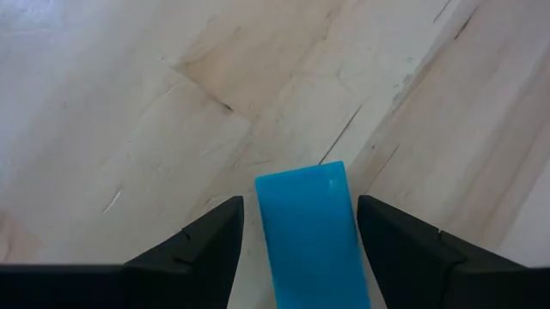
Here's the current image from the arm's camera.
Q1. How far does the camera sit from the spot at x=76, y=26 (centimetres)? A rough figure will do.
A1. About 12 centimetres.

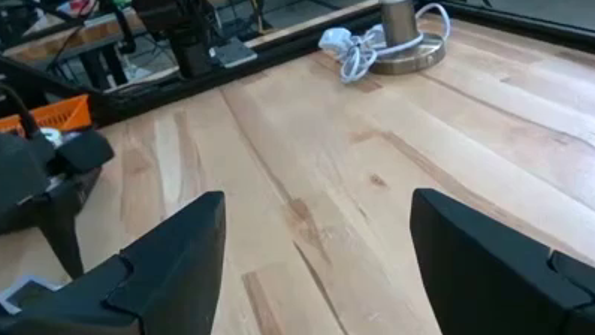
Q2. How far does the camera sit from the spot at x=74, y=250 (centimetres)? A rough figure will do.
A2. About 37 centimetres.

